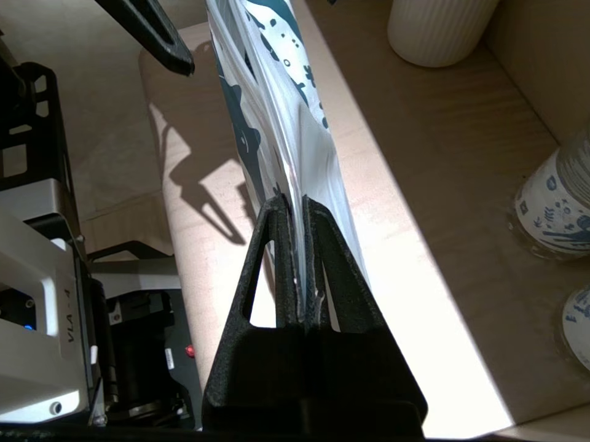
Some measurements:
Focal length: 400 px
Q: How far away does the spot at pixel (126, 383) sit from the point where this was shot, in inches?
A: 31.8 in
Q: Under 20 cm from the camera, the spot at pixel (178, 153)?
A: no
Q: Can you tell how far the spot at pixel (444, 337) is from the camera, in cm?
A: 30.5 cm
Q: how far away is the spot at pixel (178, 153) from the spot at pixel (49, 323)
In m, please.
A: 0.213 m
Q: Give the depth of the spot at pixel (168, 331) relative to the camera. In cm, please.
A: 85.2 cm
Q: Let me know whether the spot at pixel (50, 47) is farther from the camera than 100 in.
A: no
